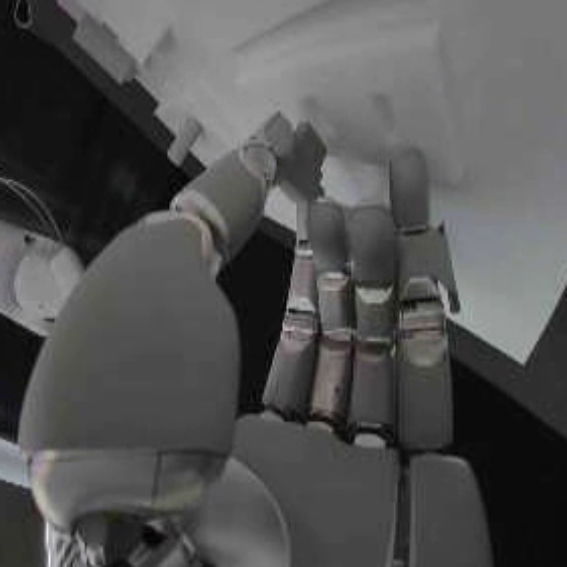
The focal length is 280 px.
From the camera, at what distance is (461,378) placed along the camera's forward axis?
32.1cm

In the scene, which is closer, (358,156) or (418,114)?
(418,114)

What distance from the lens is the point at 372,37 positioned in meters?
0.074

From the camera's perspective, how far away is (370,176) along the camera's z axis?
0.463 ft

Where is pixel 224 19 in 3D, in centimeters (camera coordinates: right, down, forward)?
(-2.4, -9.6, 9.9)

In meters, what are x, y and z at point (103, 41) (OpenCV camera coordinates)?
(-0.147, -0.163, 0.160)

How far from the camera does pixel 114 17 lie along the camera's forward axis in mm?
134

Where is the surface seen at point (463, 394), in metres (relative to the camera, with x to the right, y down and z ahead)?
(0.242, 0.120, 0.317)

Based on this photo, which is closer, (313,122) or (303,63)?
(303,63)

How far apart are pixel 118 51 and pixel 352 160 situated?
0.678 ft

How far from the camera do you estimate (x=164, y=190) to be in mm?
713

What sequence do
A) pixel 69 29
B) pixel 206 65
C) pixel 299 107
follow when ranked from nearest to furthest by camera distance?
pixel 299 107 → pixel 206 65 → pixel 69 29

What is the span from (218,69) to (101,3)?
0.097m

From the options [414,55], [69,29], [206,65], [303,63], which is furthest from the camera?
[69,29]

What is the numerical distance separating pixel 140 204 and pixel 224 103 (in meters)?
0.627

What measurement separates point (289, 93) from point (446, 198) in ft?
0.286

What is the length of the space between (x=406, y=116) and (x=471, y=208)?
0.053 metres

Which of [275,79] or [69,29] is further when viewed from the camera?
[69,29]

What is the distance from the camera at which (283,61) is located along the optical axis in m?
0.108

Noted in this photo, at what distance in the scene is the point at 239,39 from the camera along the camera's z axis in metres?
0.107

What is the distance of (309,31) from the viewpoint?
90 mm

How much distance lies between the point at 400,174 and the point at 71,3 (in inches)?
12.66

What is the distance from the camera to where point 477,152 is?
86 mm
